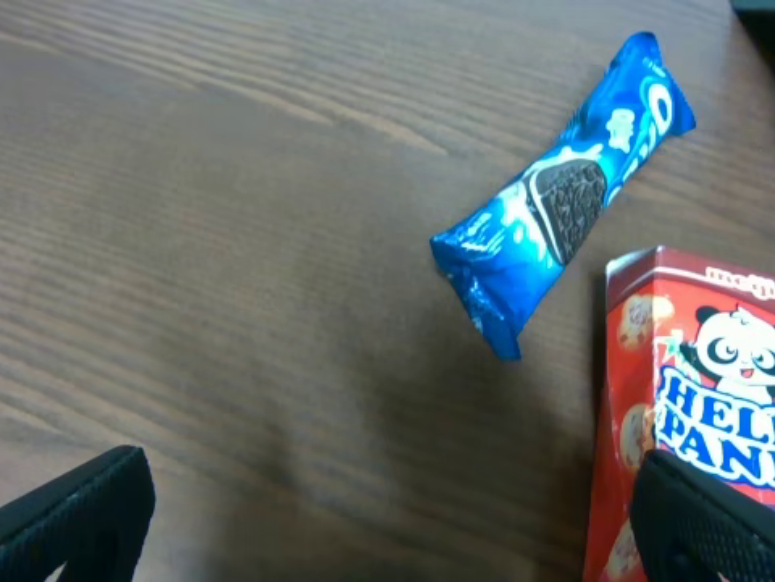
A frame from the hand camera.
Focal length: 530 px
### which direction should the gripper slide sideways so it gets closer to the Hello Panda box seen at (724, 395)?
right

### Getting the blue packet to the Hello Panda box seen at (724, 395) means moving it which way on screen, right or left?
right

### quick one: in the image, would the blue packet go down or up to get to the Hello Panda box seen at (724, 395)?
down

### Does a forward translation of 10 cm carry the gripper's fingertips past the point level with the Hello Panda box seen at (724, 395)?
Yes.

